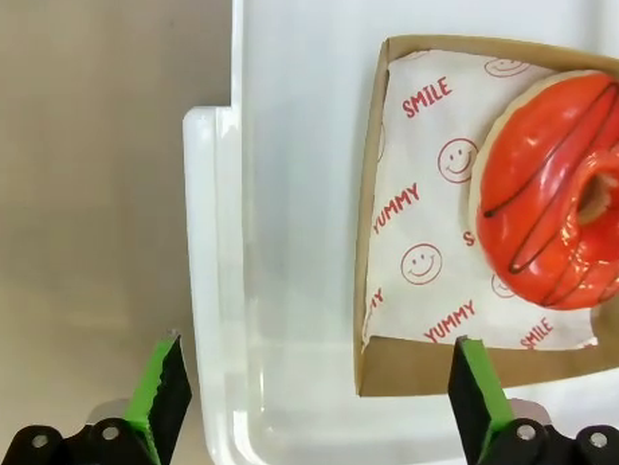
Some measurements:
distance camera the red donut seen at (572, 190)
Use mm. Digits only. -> 155
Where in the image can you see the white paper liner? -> (430, 246)
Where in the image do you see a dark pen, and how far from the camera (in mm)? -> not in view
